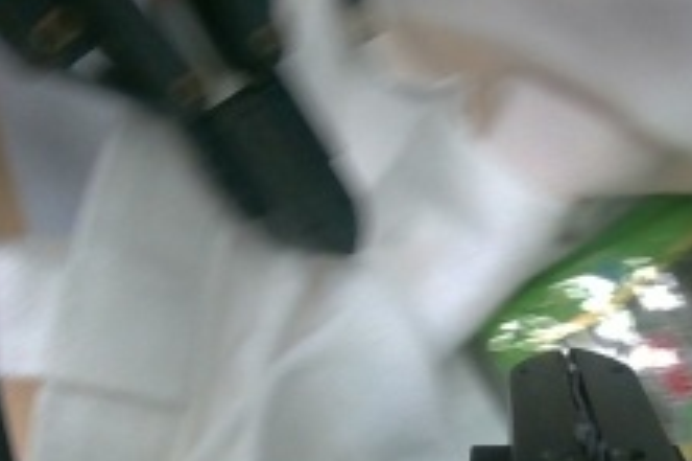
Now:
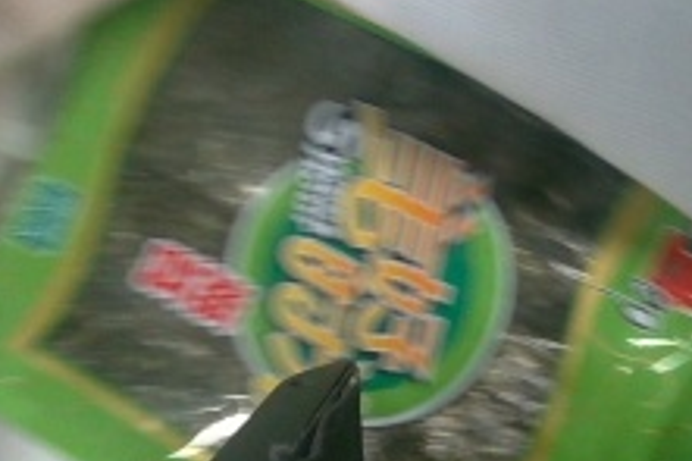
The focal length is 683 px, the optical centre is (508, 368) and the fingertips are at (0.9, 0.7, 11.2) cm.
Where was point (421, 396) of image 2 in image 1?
out of view
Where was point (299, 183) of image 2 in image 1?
out of view
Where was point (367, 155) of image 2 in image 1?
out of view
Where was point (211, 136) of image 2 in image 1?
out of view
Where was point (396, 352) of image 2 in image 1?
out of view
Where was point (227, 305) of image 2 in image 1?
[680, 391]
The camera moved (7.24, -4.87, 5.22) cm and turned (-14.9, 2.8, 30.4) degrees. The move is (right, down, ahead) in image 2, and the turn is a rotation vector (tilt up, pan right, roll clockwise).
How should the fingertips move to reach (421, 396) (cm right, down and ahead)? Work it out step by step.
In image 1: out of view, so can't triangulate
Depth by eye: about 11.7 cm
Right of the camera = (x - centre x) * depth / focal length = (421 - 508) * 11.7 / 683 = -1.5 cm
Down from the camera = (y - centre y) * depth / focal length = (396 - 368) * 11.7 / 683 = 0.5 cm
Offset = (right, down, depth) - fingertips = (-1.5, 0.5, 11.7) - (0.9, 0.7, 11.2) = (-2.4, -0.2, 0.5) cm
Is that point where the fingertips would close? maybe
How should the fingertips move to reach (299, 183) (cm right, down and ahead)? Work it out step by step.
In image 1: out of view, so can't triangulate
Depth by eye: about 12.1 cm
Right of the camera = (x - centre x) * depth / focal length = (299 - 508) * 12.1 / 683 = -3.7 cm
Down from the camera = (y - centre y) * depth / focal length = (183 - 368) * 12.1 / 683 = -3.3 cm
Offset = (right, down, depth) - fingertips = (-3.7, -3.3, 12.1) - (0.9, 0.7, 11.2) = (-4.6, -4.0, 0.9) cm
Is that point where the fingertips would close? no
